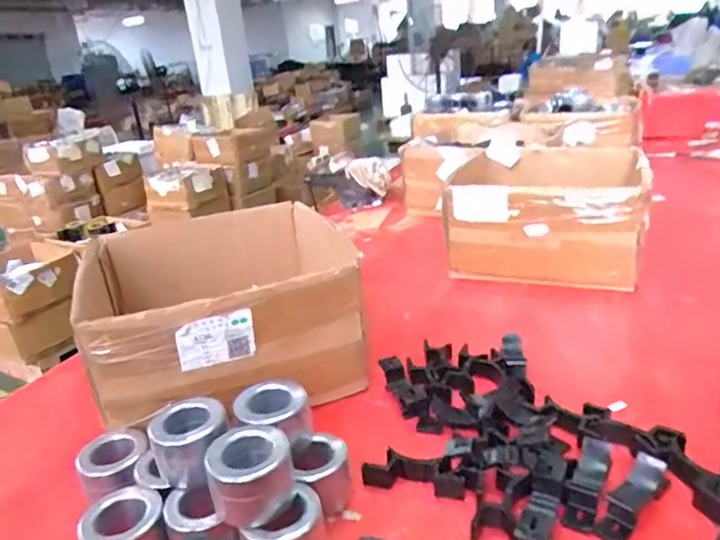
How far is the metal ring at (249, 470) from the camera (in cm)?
48.3
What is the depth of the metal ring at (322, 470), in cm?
55.0
